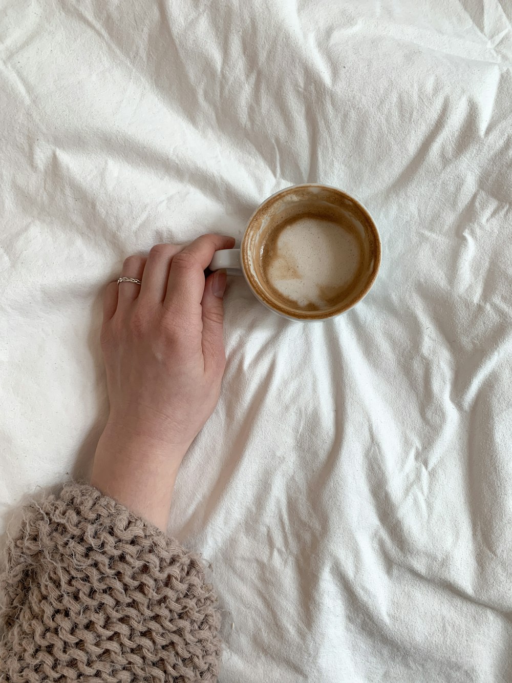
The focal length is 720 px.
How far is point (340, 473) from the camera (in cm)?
46.2
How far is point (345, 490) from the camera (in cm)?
46.1
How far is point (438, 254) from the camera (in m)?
0.47
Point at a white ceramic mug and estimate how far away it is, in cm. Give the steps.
Pixel: (257, 242)
Edges: (212, 260), (379, 237)
Apparent size = √((379 - 212)² + (260 - 237)²) = 169 px
Physical size ≈ 11.0 cm
Depth = focal length · physical size / apparent size = 720 · 11.0 / 169 = 46.9 cm
